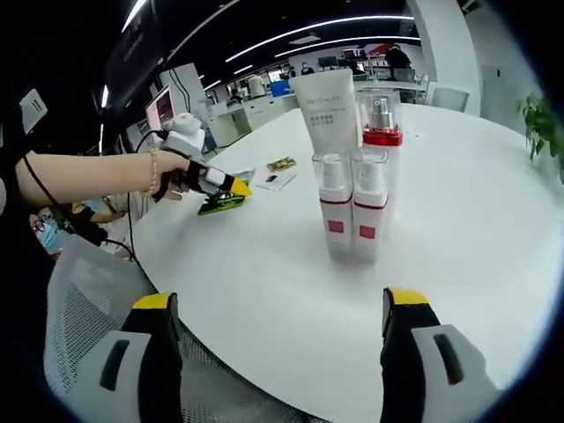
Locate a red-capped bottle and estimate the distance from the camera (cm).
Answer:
(382,132), 13.4 cm

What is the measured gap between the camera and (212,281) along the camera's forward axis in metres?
0.230

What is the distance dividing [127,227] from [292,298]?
165.4 centimetres

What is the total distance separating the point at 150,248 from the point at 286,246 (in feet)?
1.045

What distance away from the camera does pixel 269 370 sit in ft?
0.415

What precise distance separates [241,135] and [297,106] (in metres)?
1.528

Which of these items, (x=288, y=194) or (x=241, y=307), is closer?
(x=241, y=307)

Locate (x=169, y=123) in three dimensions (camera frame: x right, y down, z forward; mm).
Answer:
(-189, -151, 253)

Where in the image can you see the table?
(458, 220)

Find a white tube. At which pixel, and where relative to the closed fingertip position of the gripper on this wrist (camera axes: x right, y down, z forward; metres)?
(324, 106), offset (0.031, -0.154, 0.023)

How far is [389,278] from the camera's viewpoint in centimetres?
16.3

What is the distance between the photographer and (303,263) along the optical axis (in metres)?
0.216

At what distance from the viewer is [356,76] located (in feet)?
9.234

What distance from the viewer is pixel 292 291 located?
191mm

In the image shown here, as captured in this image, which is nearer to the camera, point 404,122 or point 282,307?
point 282,307

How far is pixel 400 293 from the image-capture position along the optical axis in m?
0.076

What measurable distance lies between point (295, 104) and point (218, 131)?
1.704 metres

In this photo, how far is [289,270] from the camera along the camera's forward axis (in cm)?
21.3

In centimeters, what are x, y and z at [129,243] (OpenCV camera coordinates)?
(-42.1, 9.0, 39.3)

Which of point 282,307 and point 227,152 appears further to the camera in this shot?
point 227,152
